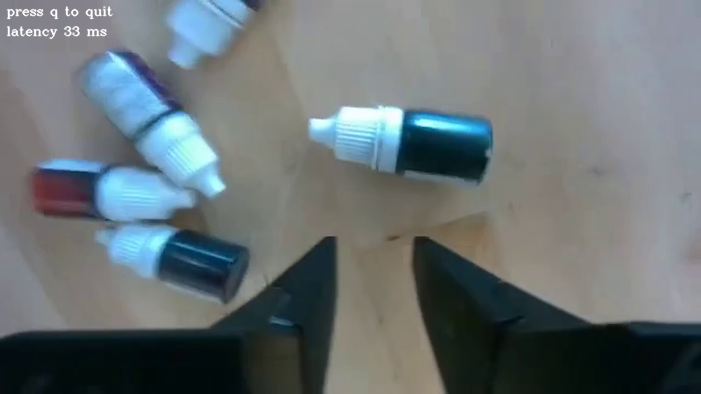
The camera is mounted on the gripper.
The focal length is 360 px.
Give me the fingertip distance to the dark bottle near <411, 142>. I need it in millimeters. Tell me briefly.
From the end effector fingertips to the dark bottle near <411, 142> it is 36 millimeters.
